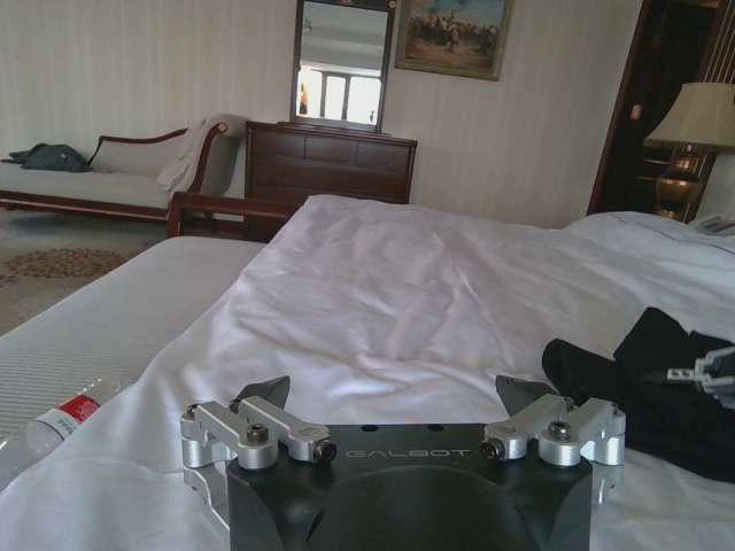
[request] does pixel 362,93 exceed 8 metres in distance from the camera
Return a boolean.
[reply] false
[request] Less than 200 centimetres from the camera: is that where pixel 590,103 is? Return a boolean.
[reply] false
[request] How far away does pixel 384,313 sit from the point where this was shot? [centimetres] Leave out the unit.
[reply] 66.8
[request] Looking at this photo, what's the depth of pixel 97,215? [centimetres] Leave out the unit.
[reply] 292.7
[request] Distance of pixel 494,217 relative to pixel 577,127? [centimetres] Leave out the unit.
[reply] 93.4
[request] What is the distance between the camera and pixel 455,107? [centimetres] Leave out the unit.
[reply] 348.8
